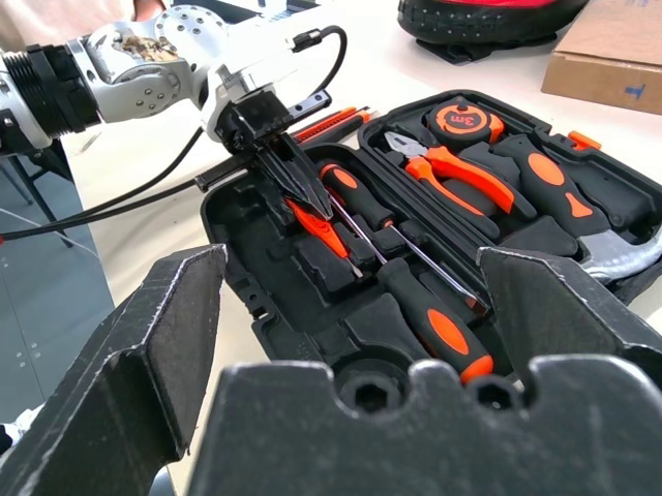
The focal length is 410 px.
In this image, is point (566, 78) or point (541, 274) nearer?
point (541, 274)

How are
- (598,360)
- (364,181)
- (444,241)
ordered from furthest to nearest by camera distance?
(364,181) > (444,241) > (598,360)

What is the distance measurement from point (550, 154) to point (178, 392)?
0.339 m

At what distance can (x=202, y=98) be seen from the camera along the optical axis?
0.308 meters

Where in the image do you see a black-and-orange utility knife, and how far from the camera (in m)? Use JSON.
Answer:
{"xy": [329, 121], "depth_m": 0.410}

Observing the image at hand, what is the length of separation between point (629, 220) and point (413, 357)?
18.1cm

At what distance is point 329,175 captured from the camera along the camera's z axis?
0.332m

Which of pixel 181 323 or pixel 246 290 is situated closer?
pixel 181 323

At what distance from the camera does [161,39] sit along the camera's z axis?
29.0cm

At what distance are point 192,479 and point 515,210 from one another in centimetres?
29.2

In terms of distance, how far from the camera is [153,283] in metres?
0.070

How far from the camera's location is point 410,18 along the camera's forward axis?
0.503 m

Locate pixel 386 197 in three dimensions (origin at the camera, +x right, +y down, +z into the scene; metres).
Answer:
(0.046, -0.037, 0.313)

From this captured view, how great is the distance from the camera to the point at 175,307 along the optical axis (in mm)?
68

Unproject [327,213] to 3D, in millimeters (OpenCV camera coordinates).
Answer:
(2, -24, 294)

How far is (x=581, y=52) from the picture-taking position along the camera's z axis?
40.1cm

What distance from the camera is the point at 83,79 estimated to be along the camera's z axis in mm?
271

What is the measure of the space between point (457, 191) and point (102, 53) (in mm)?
266
